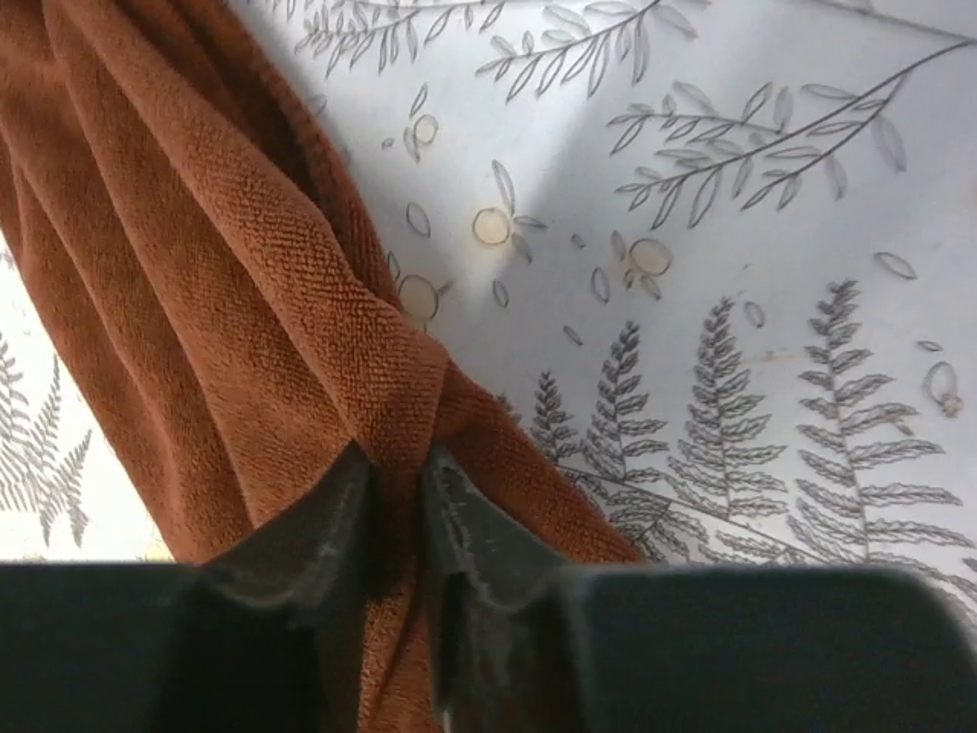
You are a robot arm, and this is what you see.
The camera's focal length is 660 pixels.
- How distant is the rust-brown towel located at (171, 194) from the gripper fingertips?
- 83 mm
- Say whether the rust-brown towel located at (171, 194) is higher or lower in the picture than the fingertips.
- higher
